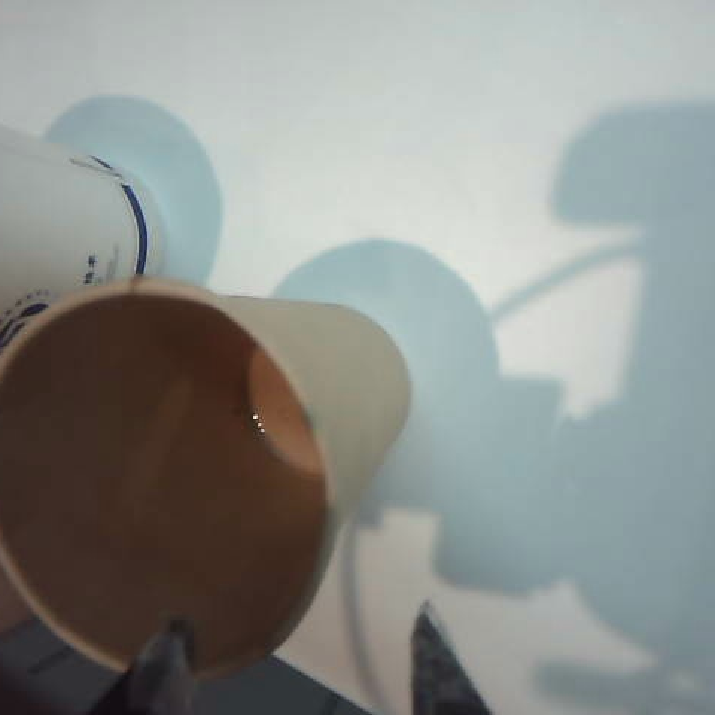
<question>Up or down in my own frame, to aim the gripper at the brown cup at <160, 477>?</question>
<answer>Down</answer>
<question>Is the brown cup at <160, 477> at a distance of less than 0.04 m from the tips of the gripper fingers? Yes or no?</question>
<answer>No</answer>
